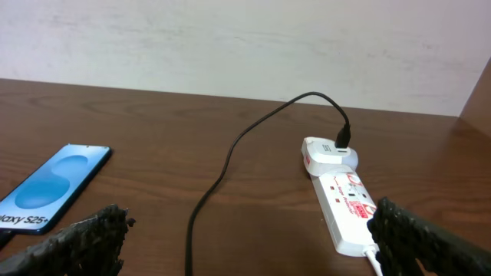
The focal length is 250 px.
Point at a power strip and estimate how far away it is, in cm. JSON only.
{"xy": [348, 207], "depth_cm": 29.2}
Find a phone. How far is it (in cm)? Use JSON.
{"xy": [34, 205], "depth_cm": 28.0}
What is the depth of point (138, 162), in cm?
37.9
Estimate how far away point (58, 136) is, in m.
0.427
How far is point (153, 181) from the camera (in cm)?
34.9
